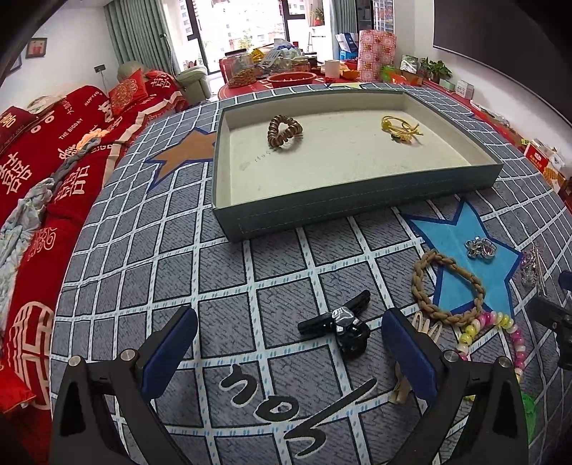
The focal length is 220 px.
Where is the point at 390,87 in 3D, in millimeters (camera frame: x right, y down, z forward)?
(240, -368, 379)

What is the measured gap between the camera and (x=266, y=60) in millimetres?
936

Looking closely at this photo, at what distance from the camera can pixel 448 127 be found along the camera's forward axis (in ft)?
0.681

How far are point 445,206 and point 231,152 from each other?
0.229m

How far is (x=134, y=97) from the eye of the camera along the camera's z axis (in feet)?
4.119

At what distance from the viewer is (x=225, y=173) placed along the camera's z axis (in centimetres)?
18.6

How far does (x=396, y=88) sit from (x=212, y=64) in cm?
452.3

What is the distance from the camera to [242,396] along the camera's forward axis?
0.318ft

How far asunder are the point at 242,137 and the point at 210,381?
0.852 ft

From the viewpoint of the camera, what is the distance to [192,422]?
8.7cm

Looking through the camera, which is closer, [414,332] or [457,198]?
[414,332]

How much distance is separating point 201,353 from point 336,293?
8.9 centimetres

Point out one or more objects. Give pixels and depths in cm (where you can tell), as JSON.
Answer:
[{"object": "brown spiral hair tie", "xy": [284, 130]}, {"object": "black hair clip", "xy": [340, 323], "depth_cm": 10.2}, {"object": "grey-green tray", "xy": [357, 207], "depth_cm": 15.2}, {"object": "pink-and-yellow bead bracelet", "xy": [501, 328]}, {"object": "braided tan bracelet", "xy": [446, 286]}, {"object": "cluttered red table", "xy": [286, 74], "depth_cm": 69.7}]

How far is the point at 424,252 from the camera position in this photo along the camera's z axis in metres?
0.135

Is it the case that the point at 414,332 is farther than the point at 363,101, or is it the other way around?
the point at 363,101

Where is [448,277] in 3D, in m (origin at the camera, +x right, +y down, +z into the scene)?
(0.110, 0.022, 0.122)

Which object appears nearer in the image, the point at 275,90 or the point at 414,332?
the point at 414,332

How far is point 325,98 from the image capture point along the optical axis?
26.2 centimetres
